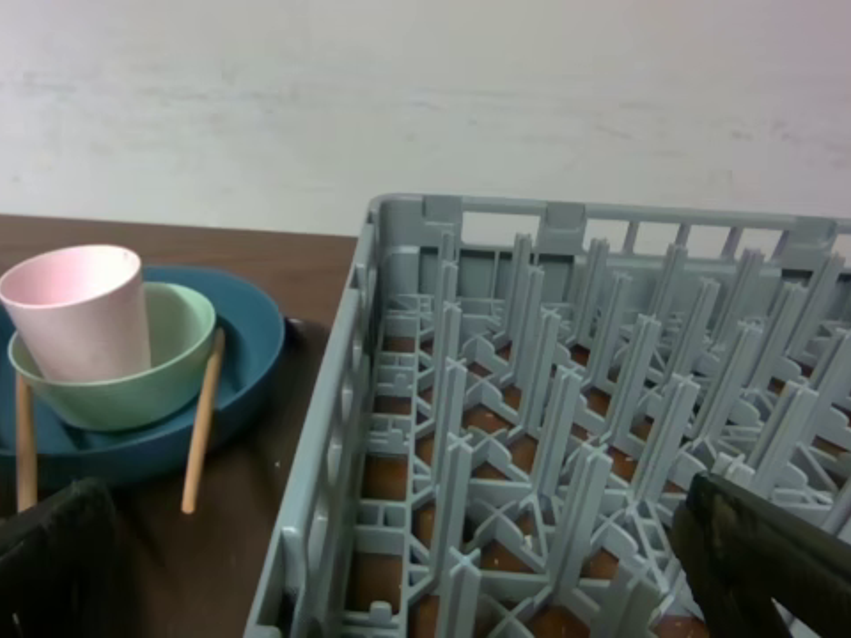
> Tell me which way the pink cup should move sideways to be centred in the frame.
right
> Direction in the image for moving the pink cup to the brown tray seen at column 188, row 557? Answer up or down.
down
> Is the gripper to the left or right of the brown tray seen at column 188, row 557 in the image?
right
